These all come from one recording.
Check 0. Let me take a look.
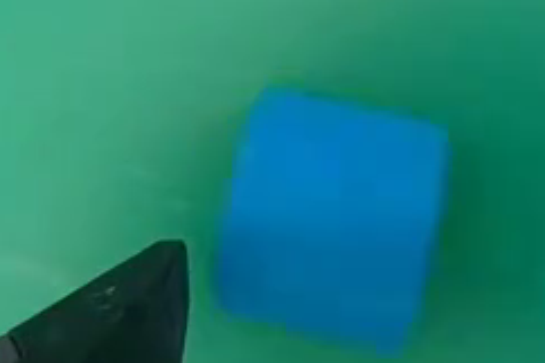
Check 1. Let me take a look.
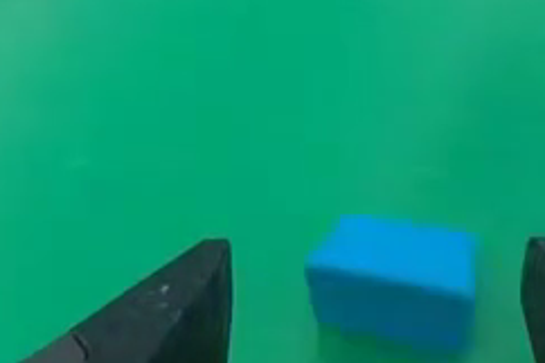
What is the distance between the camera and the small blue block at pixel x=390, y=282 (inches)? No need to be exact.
I'd say 5in.
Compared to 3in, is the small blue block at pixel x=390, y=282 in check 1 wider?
Nope.
